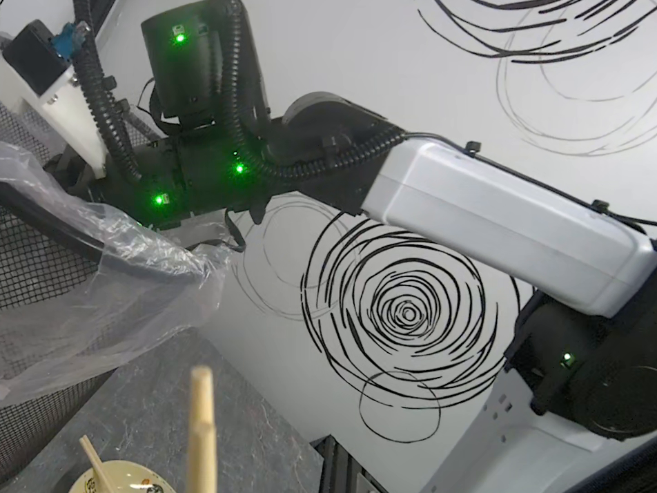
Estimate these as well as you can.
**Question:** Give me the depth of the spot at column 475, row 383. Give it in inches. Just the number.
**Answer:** 30.7

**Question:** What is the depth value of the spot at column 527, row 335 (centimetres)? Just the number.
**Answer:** 43.0

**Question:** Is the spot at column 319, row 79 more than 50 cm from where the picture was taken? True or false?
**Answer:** True.

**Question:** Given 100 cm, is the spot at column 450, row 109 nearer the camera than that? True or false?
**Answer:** True.

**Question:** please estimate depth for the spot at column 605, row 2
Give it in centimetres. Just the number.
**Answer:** 67.7

